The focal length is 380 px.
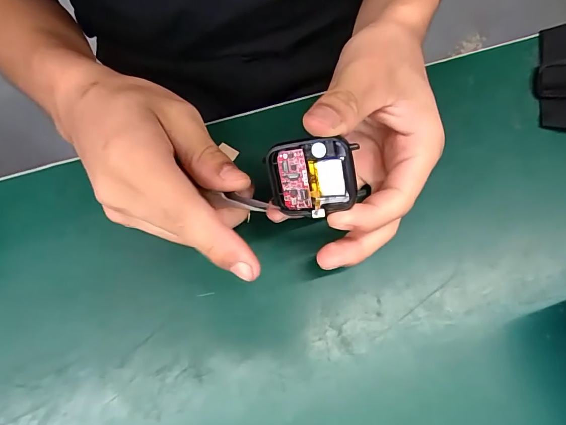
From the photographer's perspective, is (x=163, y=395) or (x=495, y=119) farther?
(x=495, y=119)

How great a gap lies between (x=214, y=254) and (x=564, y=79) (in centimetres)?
27.9

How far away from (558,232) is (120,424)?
11.62 inches

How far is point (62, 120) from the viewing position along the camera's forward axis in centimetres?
24.0

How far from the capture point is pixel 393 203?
0.197 m

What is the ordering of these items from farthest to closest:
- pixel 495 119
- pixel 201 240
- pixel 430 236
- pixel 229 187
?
pixel 495 119 > pixel 430 236 > pixel 229 187 > pixel 201 240

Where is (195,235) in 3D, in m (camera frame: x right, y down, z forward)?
(-0.039, 0.010, 0.170)

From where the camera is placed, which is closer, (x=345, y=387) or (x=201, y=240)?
(x=201, y=240)

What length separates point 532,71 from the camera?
28.8 cm

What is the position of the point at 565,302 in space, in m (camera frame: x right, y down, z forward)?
(0.173, 0.055, 0.234)

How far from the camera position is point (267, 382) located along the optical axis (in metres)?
0.222

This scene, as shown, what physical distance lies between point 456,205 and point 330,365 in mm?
137

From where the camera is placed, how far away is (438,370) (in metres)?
0.223

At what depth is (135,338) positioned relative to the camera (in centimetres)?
22.9

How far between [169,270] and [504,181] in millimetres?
238

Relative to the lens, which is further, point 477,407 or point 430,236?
point 430,236

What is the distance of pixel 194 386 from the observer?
0.221m

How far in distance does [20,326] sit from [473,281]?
284 mm

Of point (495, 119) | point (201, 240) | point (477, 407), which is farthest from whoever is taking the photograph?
point (495, 119)

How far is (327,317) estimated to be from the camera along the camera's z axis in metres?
0.234

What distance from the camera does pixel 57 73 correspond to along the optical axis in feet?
0.790

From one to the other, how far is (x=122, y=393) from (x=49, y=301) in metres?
0.076

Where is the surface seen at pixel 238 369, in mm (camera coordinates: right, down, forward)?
(-26, 92, 224)
